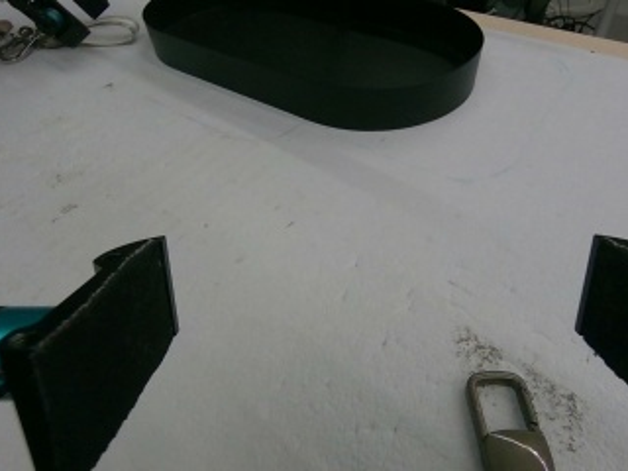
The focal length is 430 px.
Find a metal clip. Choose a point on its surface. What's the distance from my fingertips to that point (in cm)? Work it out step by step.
Where the fingertips would meet: pixel (362, 260), depth ~ 11.2 cm
Metal clip: pixel (513, 448), depth ~ 13.7 cm
Forward = object depth - fingertip depth = 13.7 - 11.2 = 2.5 cm
Right of the fingertips ~ 5.0 cm
Down from the fingertips ~ 6.2 cm
Total distance = sqrt(forward**2 + right**2 + down**2) = sqrt(2.5**2 + 5.0**2 + 6.2**2) = 8.3 cm
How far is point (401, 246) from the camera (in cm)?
20.5
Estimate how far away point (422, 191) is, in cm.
23.2
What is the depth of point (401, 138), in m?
0.266
